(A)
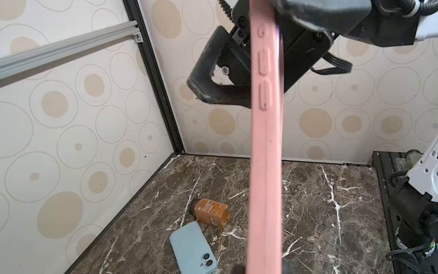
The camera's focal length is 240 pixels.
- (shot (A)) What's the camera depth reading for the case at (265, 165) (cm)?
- Close to 8.0 centimetres.
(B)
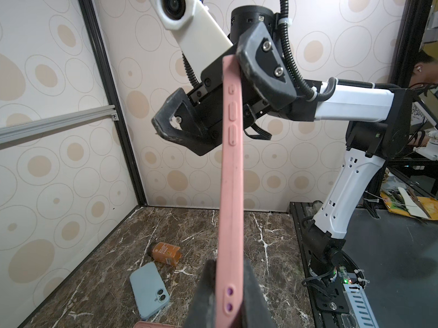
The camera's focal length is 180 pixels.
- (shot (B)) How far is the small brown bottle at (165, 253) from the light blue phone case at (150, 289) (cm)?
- I'd say 9.5 centimetres.
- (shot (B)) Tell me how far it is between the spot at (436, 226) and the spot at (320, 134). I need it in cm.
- Estimated: 46.8 centimetres.
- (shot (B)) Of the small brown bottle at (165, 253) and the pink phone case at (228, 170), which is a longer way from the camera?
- The small brown bottle is further.
